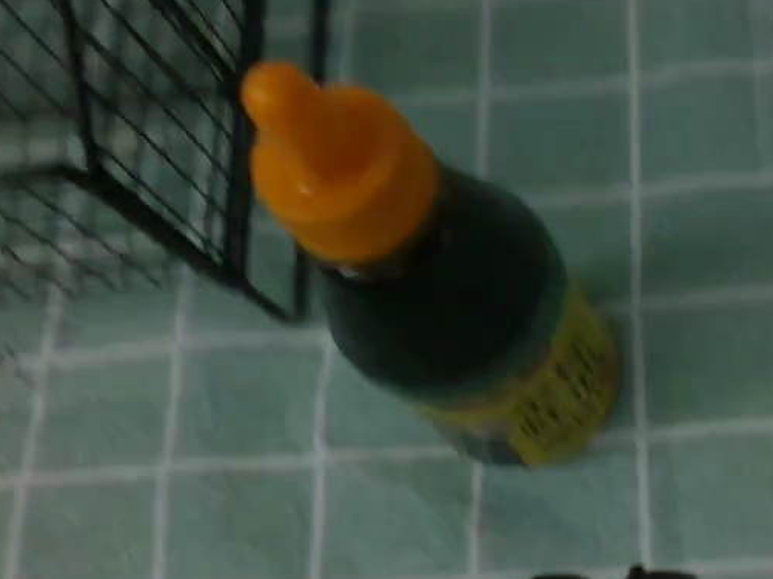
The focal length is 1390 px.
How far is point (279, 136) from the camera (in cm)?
25.0
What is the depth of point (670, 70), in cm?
43.5
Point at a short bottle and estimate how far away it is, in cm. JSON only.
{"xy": [465, 324], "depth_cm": 30.1}
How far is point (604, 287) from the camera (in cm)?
41.2
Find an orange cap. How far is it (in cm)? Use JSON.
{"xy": [342, 165], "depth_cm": 25.6}
